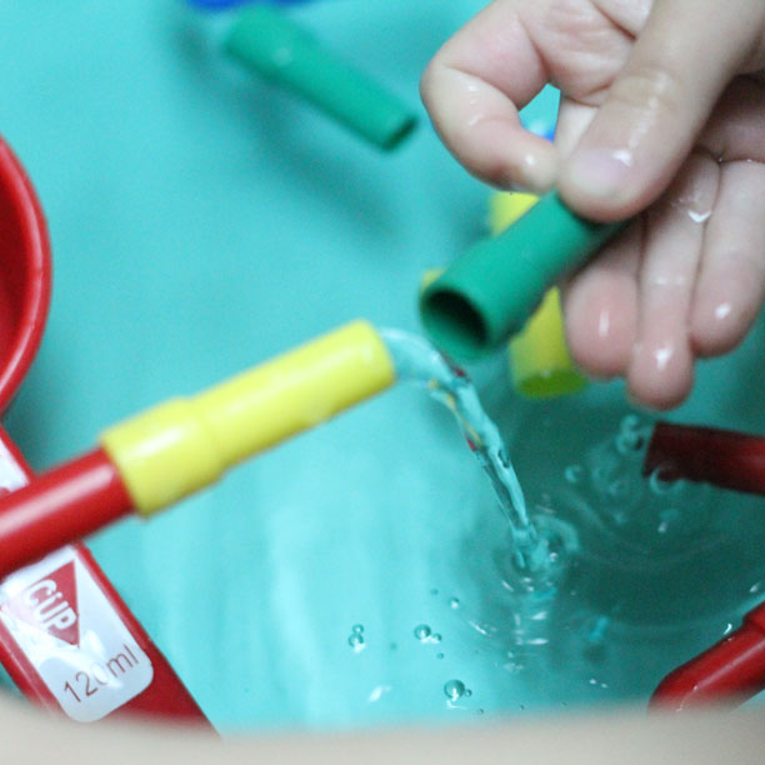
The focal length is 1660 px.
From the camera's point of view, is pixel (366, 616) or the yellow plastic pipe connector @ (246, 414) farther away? pixel (366, 616)
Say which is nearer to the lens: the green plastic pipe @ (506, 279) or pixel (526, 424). green plastic pipe @ (506, 279)
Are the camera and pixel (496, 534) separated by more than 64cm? No
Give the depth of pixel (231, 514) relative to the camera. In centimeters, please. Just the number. 42.1
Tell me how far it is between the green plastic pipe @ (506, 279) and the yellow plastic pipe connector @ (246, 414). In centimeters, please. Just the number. 5.9
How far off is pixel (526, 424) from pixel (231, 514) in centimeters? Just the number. 7.8
